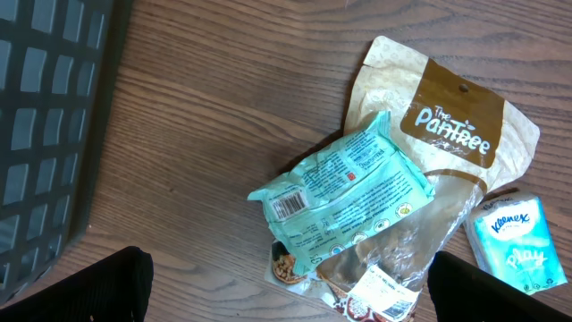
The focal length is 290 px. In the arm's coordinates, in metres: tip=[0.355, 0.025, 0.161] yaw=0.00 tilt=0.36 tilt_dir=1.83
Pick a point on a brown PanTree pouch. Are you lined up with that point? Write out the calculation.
Brown PanTree pouch: at (466, 135)
Going straight down, the gripper lands at: (302, 186)
Offset right in the image ≈ 0.117 m
Offset up in the image ≈ 0.042 m
Image right, in the arm's axes = (cos(yaw), sin(yaw)) = (cos(0.00), sin(0.00)) = (1.000, 0.000)
Image up, in the arm's axes = (-sin(yaw), cos(yaw)) = (0.000, 1.000)
Move = offset right × image right + offset up × image up = 0.117 × (1.000, 0.000) + 0.042 × (0.000, 1.000) = (0.117, 0.042) m
Goal = tip + move = (0.355, 0.025) + (0.117, 0.042) = (0.472, 0.067) m
Length of the move = √(0.117² + 0.042²) = 0.124 m
Lined up (within 0.02 m)? 0.124 ≥ 0.02, so no
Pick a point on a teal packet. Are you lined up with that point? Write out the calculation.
Teal packet: at (356, 186)
Going straight down, the gripper lands at: (302, 186)
Offset right in the image ≈ 0.040 m
Offset up in the image ≈ 0.003 m
Image right, in the arm's axes = (cos(yaw), sin(yaw)) = (cos(0.00), sin(0.00)) = (1.000, 0.000)
Image up, in the arm's axes = (-sin(yaw), cos(yaw)) = (0.000, 1.000)
Move = offset right × image right + offset up × image up = 0.040 × (1.000, 0.000) + 0.003 × (0.000, 1.000) = (0.040, 0.003) m
Goal = tip + move = (0.355, 0.025) + (0.040, 0.003) = (0.395, 0.028) m
Length of the move = √(0.040² + 0.003²) = 0.040 m
Lined up (within 0.02 m)? 0.040 ≥ 0.02, so no
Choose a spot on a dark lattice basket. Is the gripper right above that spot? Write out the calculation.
Dark lattice basket: at (63, 35)
Going straight down, the gripper lands at: (302, 186)
Offset right in the image ≈ -0.152 m
Offset up in the image ≈ 0.102 m
Image right, in the arm's axes = (cos(yaw), sin(yaw)) = (cos(0.00), sin(0.00)) = (1.000, 0.000)
Image up, in the arm's axes = (-sin(yaw), cos(yaw)) = (0.000, 1.000)
Move = offset right × image right + offset up × image up = -0.152 × (1.000, 0.000) + 0.102 × (0.000, 1.000) = (-0.152, 0.102) m
Goal = tip + move = (0.355, 0.025) + (-0.152, 0.102) = (0.203, 0.127) m
Length of the move = √((-0.152)² + 0.102²) = 0.183 m
Lined up (within 0.02 m)? 0.183 ≥ 0.02, so no
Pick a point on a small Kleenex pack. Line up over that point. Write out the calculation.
Small Kleenex pack: at (505, 224)
Going straight down, the gripper lands at: (302, 186)
Offset right in the image ≈ 0.157 m
Offset up in the image ≈ -0.026 m
Image right, in the arm's axes = (cos(yaw), sin(yaw)) = (cos(0.00), sin(0.00)) = (1.000, 0.000)
Image up, in the arm's axes = (-sin(yaw), cos(yaw)) = (0.000, 1.000)
Move = offset right × image right + offset up × image up = 0.157 × (1.000, 0.000) + (-0.026) × (0.000, 1.000) = (0.157, -0.026) m
Goal = tip + move = (0.355, 0.025) + (0.157, -0.026) = (0.512, -0.001) m
Length of the move = √(0.157² + (-0.026)²) = 0.159 m
Lined up already (within 0.02 m)? 0.159 ≥ 0.02, so no
